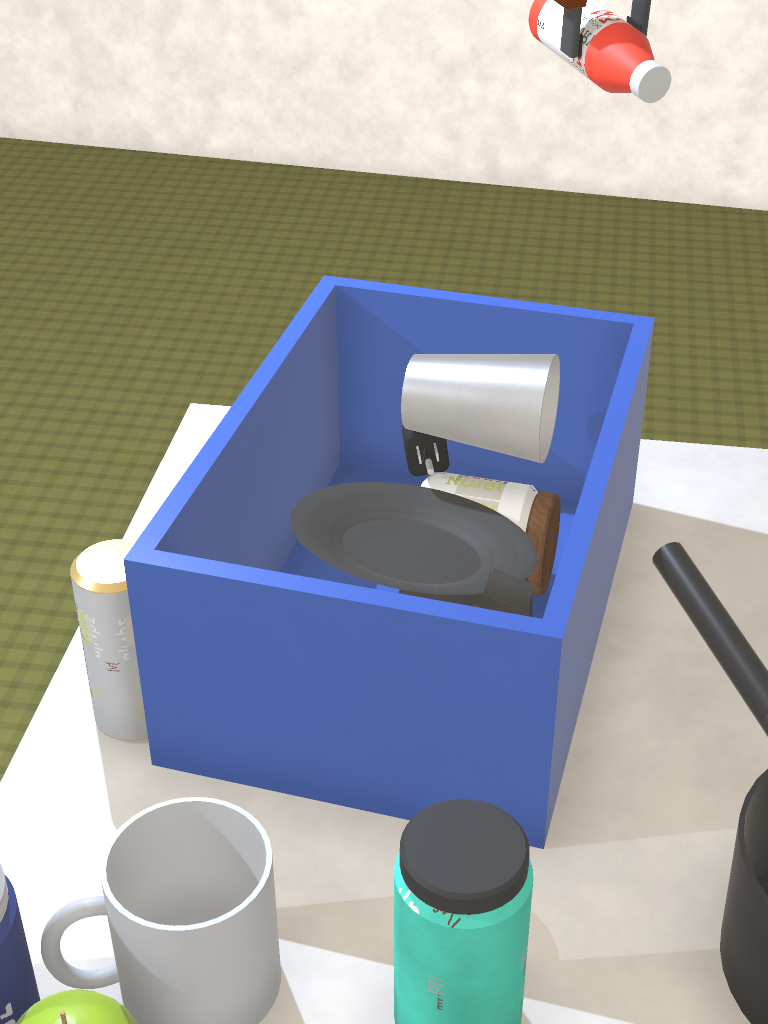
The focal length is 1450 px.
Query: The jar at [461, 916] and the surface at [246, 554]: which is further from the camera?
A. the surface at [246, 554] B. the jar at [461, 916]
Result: A
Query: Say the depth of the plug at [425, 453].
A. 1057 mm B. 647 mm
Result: A
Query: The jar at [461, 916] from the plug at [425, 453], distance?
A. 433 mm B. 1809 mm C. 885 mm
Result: A
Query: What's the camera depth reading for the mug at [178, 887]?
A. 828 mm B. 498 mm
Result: A
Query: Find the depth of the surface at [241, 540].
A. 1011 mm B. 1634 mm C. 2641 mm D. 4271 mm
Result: A
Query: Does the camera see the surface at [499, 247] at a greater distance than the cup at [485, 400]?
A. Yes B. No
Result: A
